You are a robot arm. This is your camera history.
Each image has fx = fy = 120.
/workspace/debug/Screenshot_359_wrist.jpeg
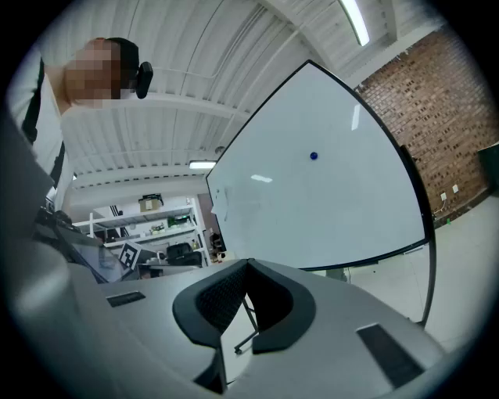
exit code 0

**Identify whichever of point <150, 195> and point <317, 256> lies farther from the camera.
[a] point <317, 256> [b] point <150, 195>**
[b] point <150, 195>

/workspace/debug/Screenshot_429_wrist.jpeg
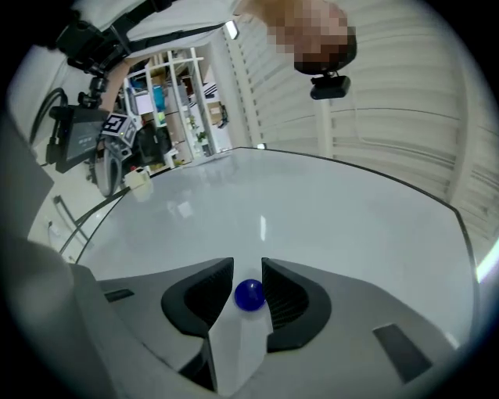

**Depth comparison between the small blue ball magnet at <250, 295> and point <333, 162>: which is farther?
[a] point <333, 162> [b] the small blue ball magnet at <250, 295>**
[a] point <333, 162>

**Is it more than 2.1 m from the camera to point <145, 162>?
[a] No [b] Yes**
[a] No

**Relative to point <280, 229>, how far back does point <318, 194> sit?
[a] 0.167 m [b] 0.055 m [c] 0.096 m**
[b] 0.055 m

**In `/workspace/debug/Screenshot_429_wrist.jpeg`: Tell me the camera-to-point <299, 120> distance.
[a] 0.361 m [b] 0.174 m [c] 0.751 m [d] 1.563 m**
[d] 1.563 m

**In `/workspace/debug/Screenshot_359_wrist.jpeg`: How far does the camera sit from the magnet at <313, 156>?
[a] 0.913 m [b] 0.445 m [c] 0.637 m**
[b] 0.445 m

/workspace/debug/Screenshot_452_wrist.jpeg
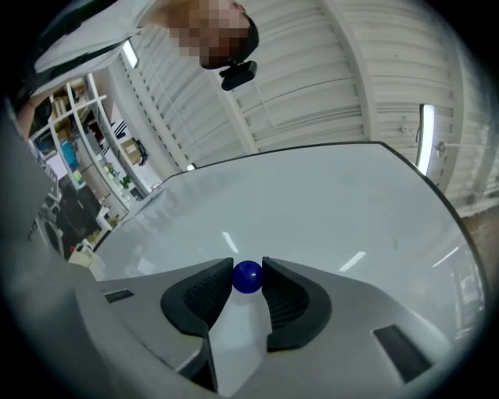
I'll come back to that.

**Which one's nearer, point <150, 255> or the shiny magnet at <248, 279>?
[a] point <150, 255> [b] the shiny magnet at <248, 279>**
[b] the shiny magnet at <248, 279>

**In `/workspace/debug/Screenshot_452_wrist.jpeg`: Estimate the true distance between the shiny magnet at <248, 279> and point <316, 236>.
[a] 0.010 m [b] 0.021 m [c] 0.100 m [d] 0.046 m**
[c] 0.100 m

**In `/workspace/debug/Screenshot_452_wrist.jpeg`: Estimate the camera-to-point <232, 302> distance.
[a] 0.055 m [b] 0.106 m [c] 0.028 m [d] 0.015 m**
[b] 0.106 m

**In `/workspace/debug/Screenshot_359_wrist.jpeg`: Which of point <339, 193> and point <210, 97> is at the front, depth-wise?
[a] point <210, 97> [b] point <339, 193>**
[b] point <339, 193>

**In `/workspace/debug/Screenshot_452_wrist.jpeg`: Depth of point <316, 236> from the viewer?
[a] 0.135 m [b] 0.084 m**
[a] 0.135 m

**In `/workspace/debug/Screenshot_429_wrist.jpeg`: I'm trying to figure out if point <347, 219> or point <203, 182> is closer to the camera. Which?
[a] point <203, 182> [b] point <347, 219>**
[b] point <347, 219>

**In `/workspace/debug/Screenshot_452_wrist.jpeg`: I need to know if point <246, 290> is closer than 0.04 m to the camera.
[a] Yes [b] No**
[b] No

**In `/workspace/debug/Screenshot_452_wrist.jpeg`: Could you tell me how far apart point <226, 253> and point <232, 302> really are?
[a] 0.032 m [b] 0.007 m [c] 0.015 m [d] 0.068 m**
[d] 0.068 m

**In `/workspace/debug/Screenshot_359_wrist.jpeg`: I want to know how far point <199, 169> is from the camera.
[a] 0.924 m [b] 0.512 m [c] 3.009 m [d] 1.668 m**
[c] 3.009 m

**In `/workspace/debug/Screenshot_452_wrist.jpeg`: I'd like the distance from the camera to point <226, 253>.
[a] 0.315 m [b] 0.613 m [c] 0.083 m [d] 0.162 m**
[d] 0.162 m

